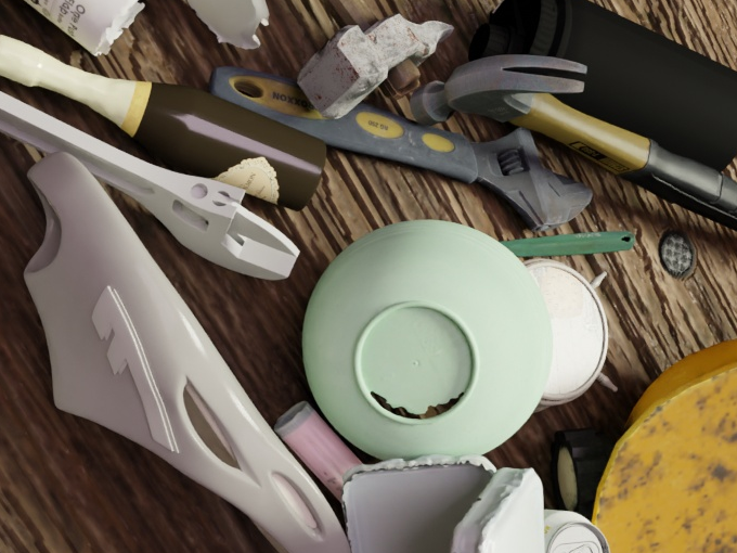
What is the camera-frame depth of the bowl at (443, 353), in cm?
56.3
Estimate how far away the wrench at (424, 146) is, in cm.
64.4
